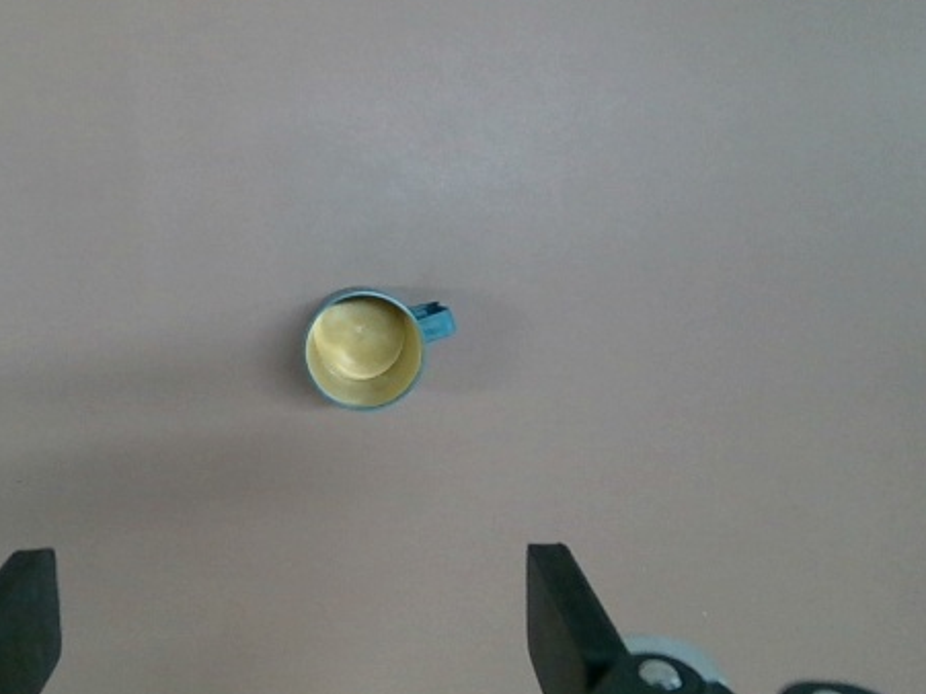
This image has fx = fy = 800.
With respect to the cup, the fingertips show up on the left side of the frame.
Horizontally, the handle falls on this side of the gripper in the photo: right
